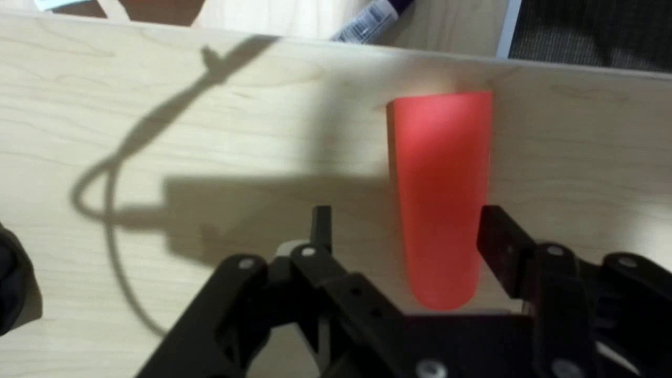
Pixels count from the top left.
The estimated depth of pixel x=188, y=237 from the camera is 0.21m.
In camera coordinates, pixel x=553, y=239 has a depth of 0.20m.
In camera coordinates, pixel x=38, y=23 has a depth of 0.18m.
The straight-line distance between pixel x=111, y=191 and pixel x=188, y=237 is 0.05m.
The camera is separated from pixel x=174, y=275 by 0.22m.
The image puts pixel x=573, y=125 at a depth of 0.18m.
